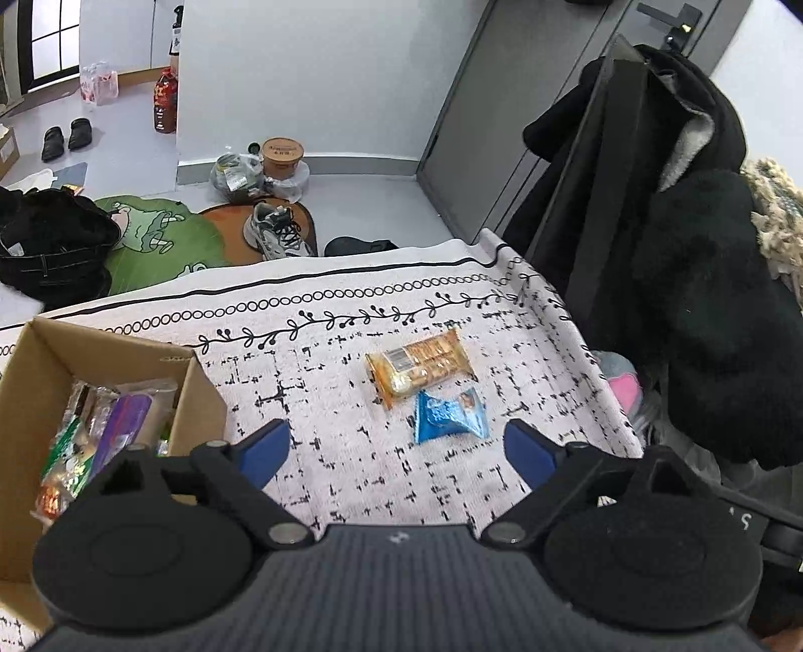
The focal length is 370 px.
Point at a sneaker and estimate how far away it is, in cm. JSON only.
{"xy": [276, 233], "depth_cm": 89.9}
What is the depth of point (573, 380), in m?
0.368
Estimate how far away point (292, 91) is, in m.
0.965
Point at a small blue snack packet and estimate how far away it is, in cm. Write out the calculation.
Pixel: (450, 415)
Edges: (415, 417), (485, 412)
Size in pixels = √((485 - 415)² + (417 - 412)²) = 70 px
Real size ≈ 5.8 cm
Depth = focal length · real size / size in pixels = 370 · 5.8 / 70 = 30.7 cm
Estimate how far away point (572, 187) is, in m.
0.387
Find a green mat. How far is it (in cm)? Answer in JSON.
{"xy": [151, 241], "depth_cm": 87.8}
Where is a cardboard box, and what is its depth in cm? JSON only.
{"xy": [198, 396], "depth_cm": 19.8}
